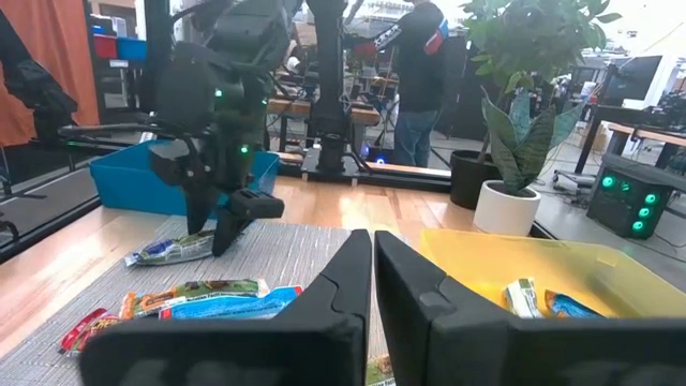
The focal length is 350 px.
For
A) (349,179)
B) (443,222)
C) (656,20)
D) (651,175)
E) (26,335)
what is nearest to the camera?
(26,335)

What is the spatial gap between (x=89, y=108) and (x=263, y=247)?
3.689 m

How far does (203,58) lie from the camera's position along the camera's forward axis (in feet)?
1.029

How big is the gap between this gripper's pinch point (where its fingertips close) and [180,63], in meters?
0.296

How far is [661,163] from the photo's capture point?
113.78 inches

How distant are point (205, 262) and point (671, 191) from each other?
322.5 centimetres

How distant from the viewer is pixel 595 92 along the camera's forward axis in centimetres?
333.9

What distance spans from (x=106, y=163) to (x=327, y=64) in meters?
0.406

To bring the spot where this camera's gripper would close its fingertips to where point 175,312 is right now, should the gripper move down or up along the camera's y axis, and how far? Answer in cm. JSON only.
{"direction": "down", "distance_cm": 8.3}

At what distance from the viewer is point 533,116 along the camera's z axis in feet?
1.877

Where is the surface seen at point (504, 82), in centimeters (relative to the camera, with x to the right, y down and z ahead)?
(28.0, -19.5, 59.9)

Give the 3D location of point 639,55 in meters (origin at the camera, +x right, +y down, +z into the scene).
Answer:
(2.660, -1.247, 3.088)

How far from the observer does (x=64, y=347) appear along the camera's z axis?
0.872 ft

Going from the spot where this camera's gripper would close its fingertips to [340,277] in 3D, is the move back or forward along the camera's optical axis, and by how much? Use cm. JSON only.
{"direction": "back", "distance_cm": 3.6}

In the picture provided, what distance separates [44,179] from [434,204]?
0.700m

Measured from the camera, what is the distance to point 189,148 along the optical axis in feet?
1.184

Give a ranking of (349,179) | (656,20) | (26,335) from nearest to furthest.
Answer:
(26,335) → (349,179) → (656,20)

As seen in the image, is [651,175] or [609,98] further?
[609,98]

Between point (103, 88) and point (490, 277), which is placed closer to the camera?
point (490, 277)

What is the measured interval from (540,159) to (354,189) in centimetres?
34.5

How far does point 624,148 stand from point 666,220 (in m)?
0.698

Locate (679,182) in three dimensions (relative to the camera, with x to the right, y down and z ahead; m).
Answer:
(2.402, -0.082, 2.460)

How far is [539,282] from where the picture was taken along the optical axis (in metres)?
0.440

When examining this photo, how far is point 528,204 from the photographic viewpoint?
22.12 inches

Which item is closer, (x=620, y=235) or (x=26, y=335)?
(x=26, y=335)

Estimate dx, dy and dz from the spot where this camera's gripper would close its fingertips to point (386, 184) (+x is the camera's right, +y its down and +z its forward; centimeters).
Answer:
(8.5, -3.9, 65.8)

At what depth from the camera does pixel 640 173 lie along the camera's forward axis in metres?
2.607
